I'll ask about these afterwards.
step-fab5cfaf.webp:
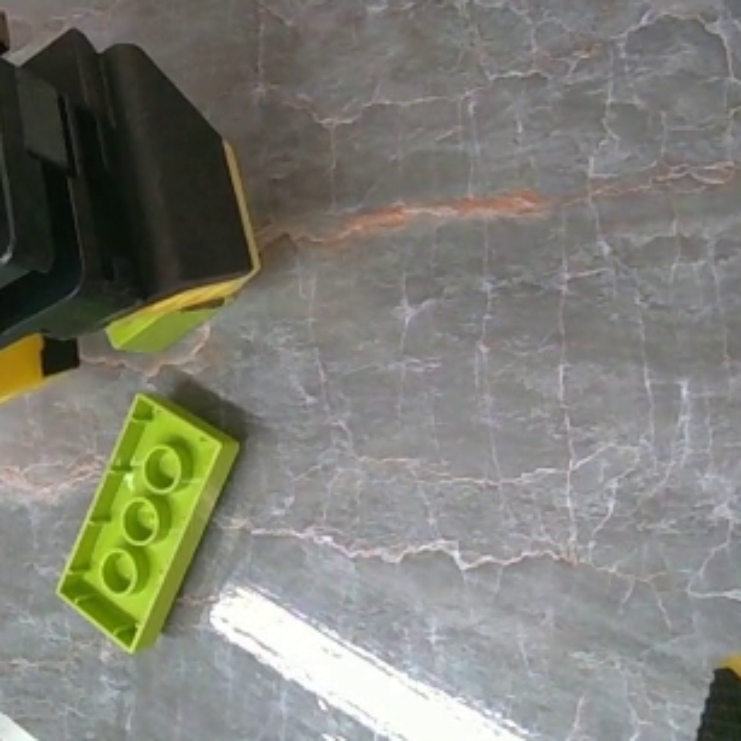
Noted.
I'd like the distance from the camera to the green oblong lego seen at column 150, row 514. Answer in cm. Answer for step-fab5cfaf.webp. It's 26.1 cm away.
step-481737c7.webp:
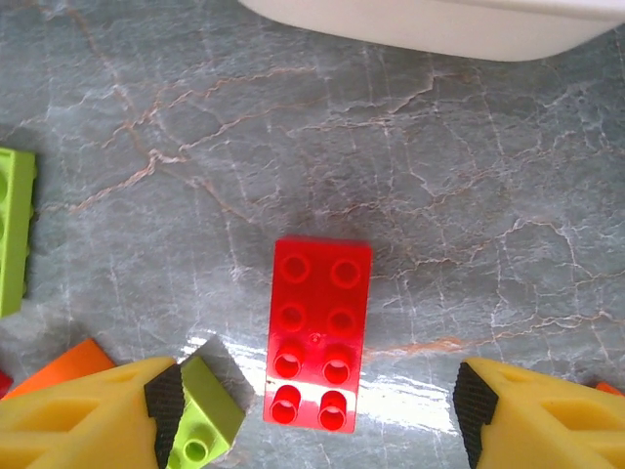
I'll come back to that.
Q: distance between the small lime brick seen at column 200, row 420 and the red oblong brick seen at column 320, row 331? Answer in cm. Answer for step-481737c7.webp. approx 5.4 cm
